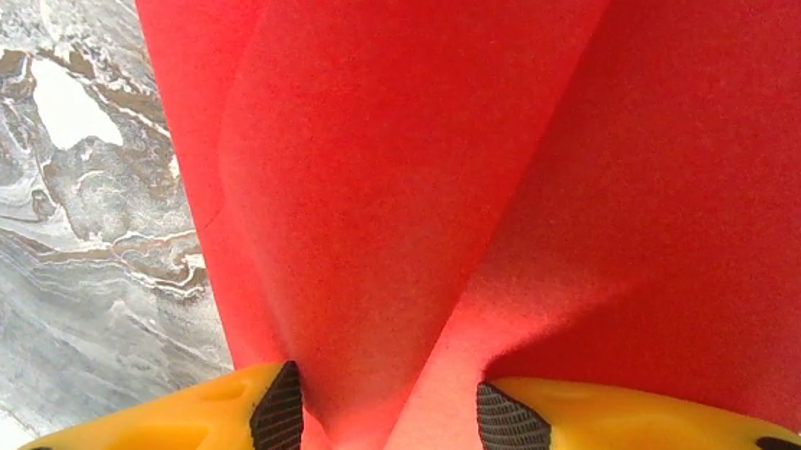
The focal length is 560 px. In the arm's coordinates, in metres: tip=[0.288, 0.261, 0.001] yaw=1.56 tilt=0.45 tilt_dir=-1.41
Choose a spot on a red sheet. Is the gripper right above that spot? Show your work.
Red sheet: at (360, 104)
Going straight down, the gripper lands at: (405, 384)
Offset right in the picture: about 0.000 m
Offset up in the picture: about 0.054 m
Picture right, in the arm's axes = (cos(yaw), sin(yaw)) = (cos(1.56), sin(1.56)) = (0.011, 1.000)
Picture up, in the arm's axes = (-sin(yaw), cos(yaw)) = (-1.000, 0.011)
Move = offset right * picture right + offset up * picture up = 0.000 * (0.011, 1.000) + 0.054 * (-1.000, 0.011) = (-0.054, 0.001) m
Goal = tip + move = (0.288, 0.261) + (-0.054, 0.001) = (0.234, 0.262) m
Length of the move = sqrt((-0.054)^2 + 0.001^2) = 0.054 m
Lined up (within 0.02 m)? 0.054 >= 0.02, so no
